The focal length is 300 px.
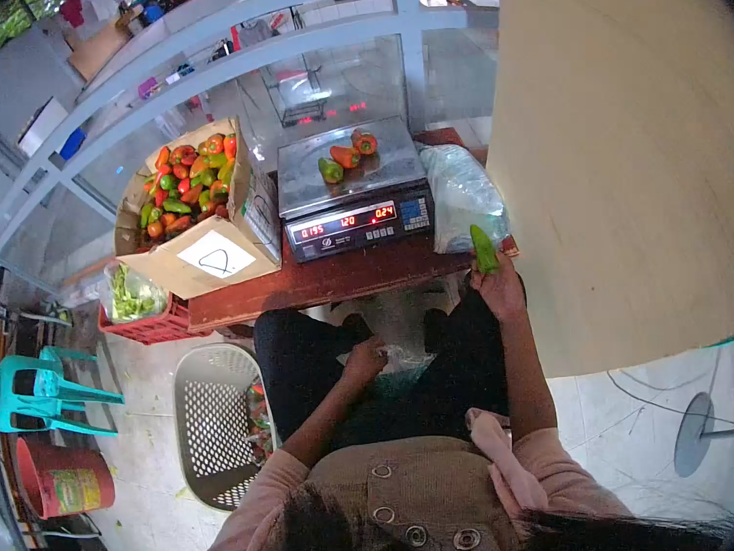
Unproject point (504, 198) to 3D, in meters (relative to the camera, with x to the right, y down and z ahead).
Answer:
(0.334, -0.183, 0.655)

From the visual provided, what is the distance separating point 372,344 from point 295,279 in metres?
0.247

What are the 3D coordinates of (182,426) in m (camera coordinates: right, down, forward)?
(-0.497, 0.420, 0.628)

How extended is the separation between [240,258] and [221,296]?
0.521 feet

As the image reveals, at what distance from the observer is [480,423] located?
1.180 feet

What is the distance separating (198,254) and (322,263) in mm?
287

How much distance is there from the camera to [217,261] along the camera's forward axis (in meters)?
0.579

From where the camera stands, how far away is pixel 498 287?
1.607 ft

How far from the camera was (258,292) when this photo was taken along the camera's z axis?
2.236ft

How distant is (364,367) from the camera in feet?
1.737

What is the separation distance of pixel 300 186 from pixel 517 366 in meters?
0.596

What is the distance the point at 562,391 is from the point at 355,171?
3.321 feet

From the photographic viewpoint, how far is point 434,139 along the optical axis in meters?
0.738

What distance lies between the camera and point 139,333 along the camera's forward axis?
100.4 cm

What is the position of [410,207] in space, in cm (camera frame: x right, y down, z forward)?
(9.9, -15.2, 65.6)

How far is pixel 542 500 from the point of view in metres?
0.166

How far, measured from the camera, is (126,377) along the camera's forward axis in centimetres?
112.1

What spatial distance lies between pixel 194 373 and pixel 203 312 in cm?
19.3
